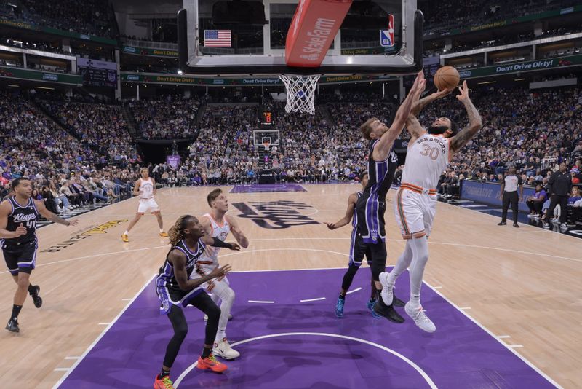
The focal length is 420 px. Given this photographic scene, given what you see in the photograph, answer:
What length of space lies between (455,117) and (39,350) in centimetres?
3297

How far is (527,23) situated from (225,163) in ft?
82.3

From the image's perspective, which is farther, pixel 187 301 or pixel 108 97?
pixel 108 97

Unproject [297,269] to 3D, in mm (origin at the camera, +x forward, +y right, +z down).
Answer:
(7520, 110, 1325)

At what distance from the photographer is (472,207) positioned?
51.1ft

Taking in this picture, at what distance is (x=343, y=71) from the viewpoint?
6953mm

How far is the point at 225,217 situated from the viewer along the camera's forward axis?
4.57 m

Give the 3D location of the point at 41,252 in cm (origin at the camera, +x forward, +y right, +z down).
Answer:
(920, -541, 126)

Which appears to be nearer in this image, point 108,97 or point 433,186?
point 433,186

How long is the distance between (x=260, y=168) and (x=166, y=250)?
19.7 meters

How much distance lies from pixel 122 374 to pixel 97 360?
1.55 ft

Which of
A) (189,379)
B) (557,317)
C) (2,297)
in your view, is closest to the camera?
(189,379)

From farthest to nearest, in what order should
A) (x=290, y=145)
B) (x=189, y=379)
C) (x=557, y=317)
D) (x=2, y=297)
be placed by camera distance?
(x=290, y=145) > (x=2, y=297) > (x=557, y=317) > (x=189, y=379)

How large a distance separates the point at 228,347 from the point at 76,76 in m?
33.2

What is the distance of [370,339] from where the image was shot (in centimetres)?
455

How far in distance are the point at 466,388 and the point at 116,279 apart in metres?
5.62

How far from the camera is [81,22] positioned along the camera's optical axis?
114ft

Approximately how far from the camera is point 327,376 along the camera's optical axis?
3.79 meters

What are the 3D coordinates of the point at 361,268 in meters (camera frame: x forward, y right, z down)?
(7.45, 1.25, 1.30)

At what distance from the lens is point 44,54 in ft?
104

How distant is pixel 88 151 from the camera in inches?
1093

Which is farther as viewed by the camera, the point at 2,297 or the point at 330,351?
the point at 2,297

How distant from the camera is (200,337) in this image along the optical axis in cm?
466
